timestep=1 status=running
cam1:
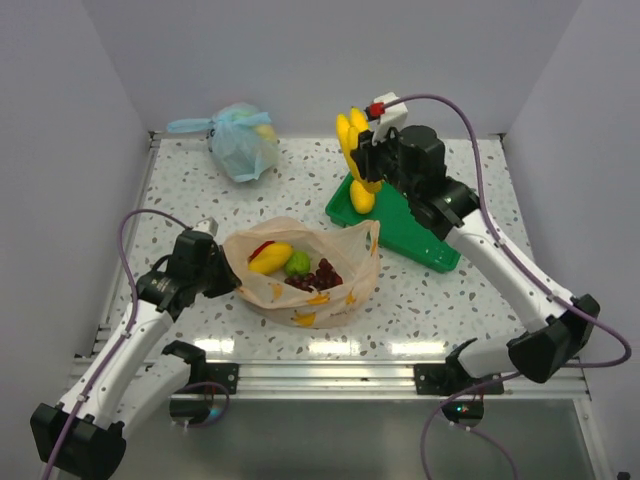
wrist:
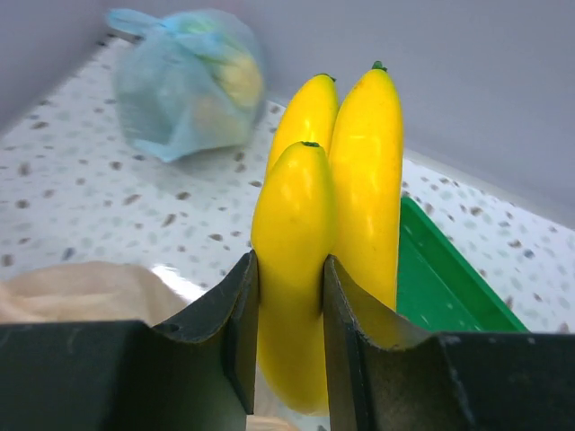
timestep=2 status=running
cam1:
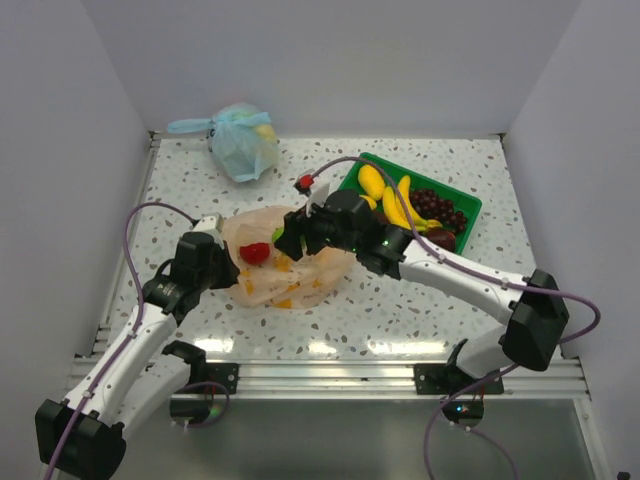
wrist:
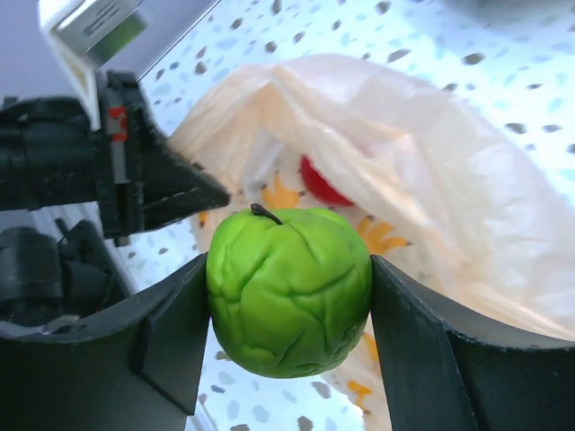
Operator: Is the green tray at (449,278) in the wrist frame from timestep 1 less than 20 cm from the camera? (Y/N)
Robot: N
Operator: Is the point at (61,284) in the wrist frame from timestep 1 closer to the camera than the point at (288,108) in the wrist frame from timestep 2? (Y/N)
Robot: N
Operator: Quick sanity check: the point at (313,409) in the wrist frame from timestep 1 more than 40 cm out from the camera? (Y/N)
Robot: N
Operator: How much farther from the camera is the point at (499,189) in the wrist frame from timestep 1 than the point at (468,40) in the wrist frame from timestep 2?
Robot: 18.9 cm
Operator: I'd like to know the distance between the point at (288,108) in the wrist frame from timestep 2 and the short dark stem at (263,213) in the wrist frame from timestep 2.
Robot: 14.6 cm
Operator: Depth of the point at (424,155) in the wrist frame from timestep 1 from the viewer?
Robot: 59.7 cm
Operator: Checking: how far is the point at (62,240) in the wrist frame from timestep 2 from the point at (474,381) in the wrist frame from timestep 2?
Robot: 54.8 cm
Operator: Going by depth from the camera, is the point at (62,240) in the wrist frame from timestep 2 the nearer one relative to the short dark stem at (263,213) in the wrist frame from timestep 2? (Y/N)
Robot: N
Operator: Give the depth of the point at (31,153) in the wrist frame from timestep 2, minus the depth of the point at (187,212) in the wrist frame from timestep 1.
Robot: -34.5 cm
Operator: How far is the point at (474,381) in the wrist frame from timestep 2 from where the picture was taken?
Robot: 6.1 cm
